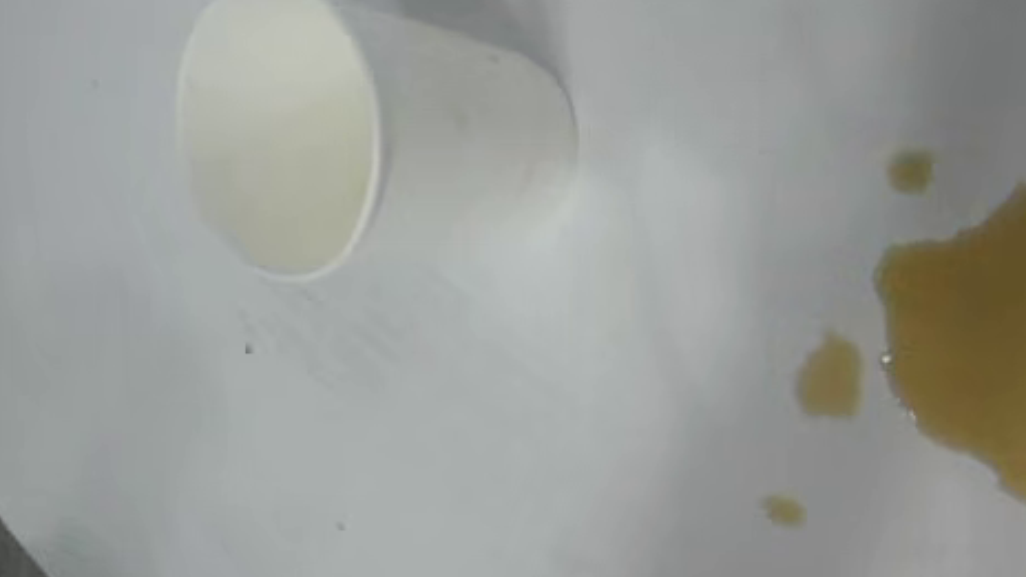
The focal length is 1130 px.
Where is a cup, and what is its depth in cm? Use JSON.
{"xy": [377, 160], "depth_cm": 22.8}
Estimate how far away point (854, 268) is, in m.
0.258
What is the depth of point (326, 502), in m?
0.367
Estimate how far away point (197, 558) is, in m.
0.406
